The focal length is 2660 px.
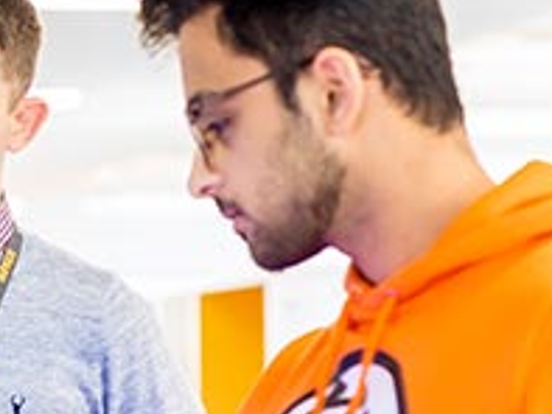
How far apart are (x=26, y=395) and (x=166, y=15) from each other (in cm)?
53

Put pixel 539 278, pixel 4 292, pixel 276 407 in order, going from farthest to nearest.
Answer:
pixel 4 292
pixel 276 407
pixel 539 278

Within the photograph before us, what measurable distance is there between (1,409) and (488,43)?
6.56m

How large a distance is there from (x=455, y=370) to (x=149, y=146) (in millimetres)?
11193

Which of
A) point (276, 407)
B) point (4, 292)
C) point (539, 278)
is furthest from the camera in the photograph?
point (4, 292)

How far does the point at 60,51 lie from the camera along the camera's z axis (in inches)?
331

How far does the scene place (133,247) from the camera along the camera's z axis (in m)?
19.1

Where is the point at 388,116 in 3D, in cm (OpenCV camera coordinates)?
(6, -5, 140)

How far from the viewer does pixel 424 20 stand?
4.61 feet

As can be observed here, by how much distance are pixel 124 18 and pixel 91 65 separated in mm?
1263

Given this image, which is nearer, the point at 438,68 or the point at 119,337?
the point at 438,68

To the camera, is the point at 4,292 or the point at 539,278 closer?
the point at 539,278

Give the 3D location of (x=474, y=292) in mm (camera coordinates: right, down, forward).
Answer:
(100, 43, 1362)

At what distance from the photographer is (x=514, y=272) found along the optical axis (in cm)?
134

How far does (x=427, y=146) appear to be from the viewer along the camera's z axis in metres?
1.42

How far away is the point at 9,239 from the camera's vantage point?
78.3 inches

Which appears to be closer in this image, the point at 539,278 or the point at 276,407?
the point at 539,278

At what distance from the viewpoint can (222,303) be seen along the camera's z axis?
9.48m

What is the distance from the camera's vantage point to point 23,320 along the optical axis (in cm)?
196

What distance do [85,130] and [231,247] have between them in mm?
6592

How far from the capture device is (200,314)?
385 inches

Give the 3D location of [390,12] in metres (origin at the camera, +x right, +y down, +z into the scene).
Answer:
(0.06, -0.10, 1.39)

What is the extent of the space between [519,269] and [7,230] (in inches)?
28.6
